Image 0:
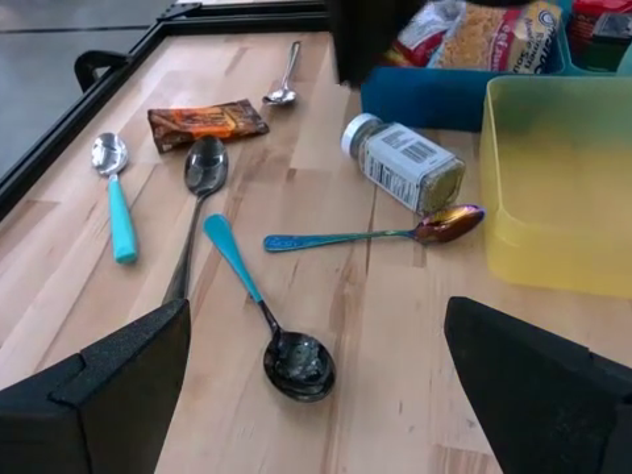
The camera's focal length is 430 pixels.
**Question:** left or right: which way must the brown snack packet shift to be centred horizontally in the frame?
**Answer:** Right

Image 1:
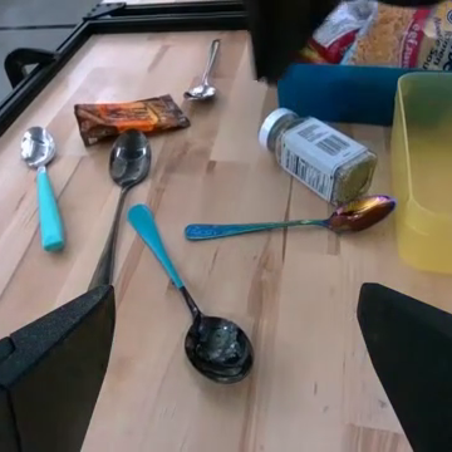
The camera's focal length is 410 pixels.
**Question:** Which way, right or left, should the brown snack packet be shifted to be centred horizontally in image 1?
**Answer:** Right

